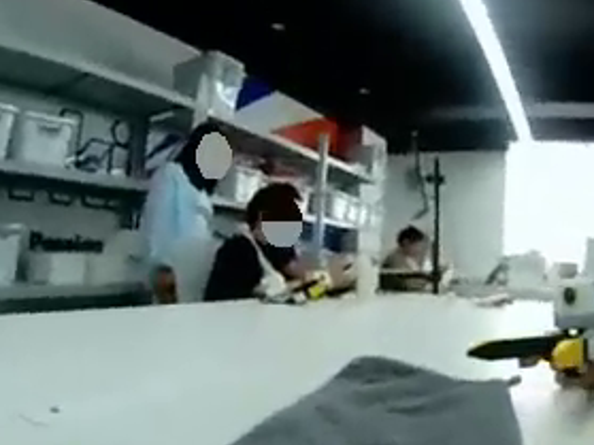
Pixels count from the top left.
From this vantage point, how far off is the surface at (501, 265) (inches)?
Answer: 132.1 in
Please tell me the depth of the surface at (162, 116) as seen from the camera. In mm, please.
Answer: 3049 mm
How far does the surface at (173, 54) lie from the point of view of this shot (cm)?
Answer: 345.6 cm
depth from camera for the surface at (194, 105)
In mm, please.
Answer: 2737 mm
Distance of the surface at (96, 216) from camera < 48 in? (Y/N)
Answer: N
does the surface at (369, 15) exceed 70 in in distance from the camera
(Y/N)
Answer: Y
